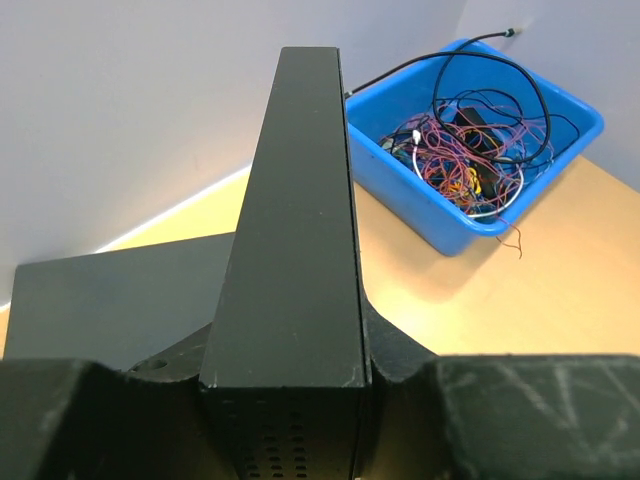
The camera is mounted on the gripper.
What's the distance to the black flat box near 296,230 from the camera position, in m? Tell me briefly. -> The camera is separated from the black flat box near 296,230 by 0.095 m.
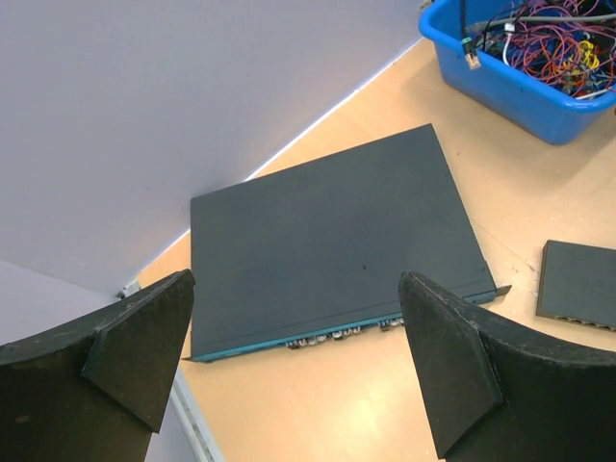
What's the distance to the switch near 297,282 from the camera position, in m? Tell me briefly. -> The camera is separated from the switch near 297,282 by 0.562 m.
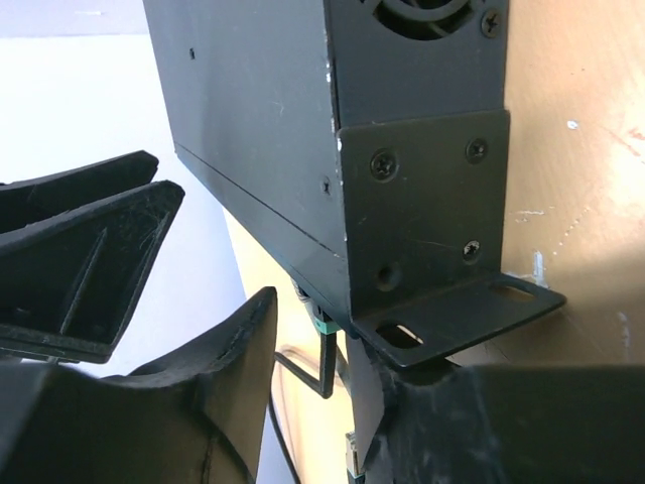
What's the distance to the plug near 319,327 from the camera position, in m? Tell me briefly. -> The camera is separated from the plug near 319,327 by 0.149 m.
